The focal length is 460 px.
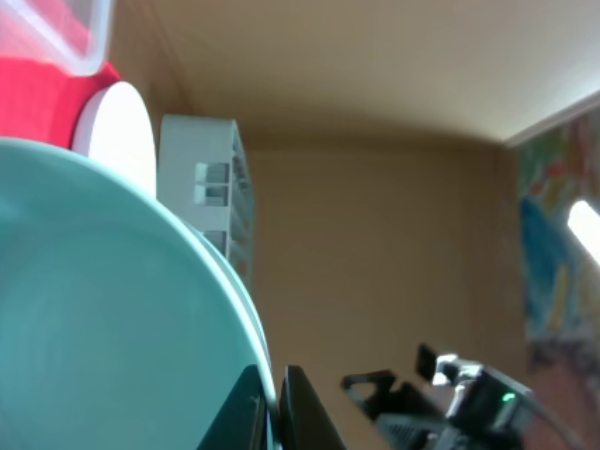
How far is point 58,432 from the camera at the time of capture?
13.0cm

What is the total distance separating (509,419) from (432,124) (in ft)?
1.979

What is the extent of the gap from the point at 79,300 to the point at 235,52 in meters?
0.621

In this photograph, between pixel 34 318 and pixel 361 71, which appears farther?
pixel 361 71

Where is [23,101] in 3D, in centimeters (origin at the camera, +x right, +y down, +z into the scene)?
(-18.1, -8.0, 28.6)

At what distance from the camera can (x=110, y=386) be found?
0.129 m

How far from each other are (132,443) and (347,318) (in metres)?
0.964

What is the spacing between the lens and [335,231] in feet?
3.573

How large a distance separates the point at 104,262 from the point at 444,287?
1.048m

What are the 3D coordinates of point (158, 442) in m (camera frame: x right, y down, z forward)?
(-0.040, 0.062, 0.127)

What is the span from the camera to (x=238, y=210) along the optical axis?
71.8 centimetres

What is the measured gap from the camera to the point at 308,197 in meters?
1.094

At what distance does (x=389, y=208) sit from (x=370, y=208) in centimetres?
4.7

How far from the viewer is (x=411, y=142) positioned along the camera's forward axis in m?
1.069

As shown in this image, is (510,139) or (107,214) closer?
(107,214)

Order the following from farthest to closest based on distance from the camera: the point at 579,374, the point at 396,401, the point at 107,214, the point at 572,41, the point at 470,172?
the point at 470,172
the point at 579,374
the point at 572,41
the point at 396,401
the point at 107,214

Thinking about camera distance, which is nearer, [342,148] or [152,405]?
[152,405]

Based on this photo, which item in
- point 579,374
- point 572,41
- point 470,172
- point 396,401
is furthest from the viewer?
point 470,172

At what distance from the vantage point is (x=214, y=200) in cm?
60.7

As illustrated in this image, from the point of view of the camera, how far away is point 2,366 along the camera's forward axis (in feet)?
0.426

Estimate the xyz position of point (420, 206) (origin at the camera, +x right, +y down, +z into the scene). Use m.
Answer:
(0.286, -0.045, 1.104)

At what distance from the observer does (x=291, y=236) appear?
108.2 centimetres

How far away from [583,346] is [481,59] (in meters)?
0.648
